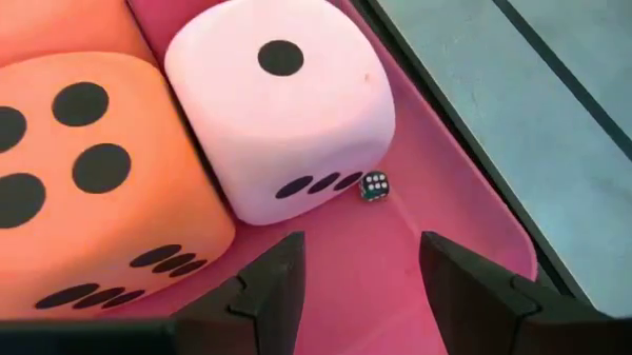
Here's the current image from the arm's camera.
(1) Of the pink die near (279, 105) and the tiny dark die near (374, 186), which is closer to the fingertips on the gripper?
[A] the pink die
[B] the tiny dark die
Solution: A
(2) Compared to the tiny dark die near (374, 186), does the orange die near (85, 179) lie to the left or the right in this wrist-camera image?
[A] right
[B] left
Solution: B
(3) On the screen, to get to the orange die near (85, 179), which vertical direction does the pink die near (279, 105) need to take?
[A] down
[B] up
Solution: A
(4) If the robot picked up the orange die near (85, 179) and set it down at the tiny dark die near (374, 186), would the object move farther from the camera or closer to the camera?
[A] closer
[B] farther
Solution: B
